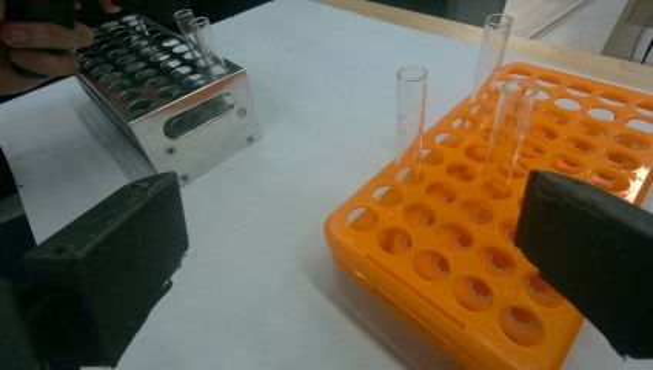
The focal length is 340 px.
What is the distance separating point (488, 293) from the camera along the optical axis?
0.157 metres

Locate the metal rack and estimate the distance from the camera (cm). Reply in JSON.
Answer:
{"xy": [208, 116], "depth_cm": 28.5}

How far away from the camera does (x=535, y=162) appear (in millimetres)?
207

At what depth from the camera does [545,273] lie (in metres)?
0.077

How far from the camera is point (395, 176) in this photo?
211 mm

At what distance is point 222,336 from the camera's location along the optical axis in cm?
19.9

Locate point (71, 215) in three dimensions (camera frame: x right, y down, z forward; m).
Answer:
(-0.217, 0.026, 0.283)

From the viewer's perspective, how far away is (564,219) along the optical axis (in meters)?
0.070

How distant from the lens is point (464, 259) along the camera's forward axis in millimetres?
166

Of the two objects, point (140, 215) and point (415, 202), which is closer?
point (140, 215)

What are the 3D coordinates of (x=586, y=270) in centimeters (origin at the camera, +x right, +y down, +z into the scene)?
(5.3, 1.8, 6.8)

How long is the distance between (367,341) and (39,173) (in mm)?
351

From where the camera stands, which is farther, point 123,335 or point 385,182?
point 385,182

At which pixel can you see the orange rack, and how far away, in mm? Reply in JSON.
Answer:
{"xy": [464, 255], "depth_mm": 168}

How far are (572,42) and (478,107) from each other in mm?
2115

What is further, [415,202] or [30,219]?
[30,219]

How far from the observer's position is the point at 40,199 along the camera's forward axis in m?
0.302

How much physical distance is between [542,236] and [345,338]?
144mm

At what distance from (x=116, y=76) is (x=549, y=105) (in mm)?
356
